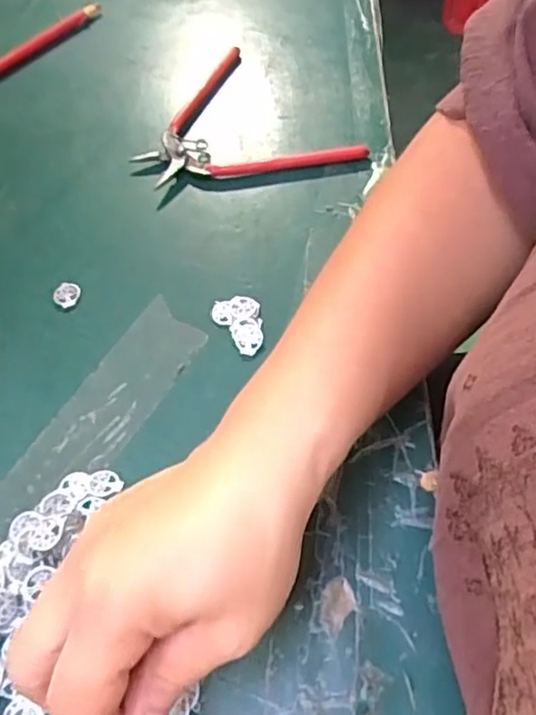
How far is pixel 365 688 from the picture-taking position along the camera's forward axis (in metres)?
0.26

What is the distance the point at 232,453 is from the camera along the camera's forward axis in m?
0.24

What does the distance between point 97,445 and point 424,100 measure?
1.63 metres

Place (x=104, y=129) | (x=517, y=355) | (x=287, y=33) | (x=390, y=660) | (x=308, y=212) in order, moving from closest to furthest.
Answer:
(x=517, y=355)
(x=390, y=660)
(x=308, y=212)
(x=104, y=129)
(x=287, y=33)

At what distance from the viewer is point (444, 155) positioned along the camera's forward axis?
27.2cm

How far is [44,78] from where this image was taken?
1.544 feet

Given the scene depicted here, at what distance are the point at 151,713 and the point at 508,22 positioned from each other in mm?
303

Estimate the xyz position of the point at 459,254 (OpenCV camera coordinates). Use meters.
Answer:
(0.080, -0.043, 0.258)

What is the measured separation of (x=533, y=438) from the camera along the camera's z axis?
18.5cm

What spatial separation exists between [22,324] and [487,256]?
25.5 cm

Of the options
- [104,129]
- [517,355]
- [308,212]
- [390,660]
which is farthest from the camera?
[104,129]

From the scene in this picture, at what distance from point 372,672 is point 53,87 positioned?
43.5 centimetres

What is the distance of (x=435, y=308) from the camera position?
0.843 ft

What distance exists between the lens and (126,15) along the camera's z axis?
51.0cm

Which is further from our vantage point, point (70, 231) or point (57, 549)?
point (70, 231)

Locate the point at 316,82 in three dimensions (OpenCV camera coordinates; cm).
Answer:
(3.6, -20.2, 45.2)

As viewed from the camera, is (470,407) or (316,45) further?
(316,45)

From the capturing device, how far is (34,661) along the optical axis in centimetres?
21.8

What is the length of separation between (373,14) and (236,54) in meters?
0.12

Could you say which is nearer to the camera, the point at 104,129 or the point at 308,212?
the point at 308,212

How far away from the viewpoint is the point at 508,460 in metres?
0.19

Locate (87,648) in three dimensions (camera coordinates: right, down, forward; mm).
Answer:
(-55, 89, 204)

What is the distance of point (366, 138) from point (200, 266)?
15.3 cm
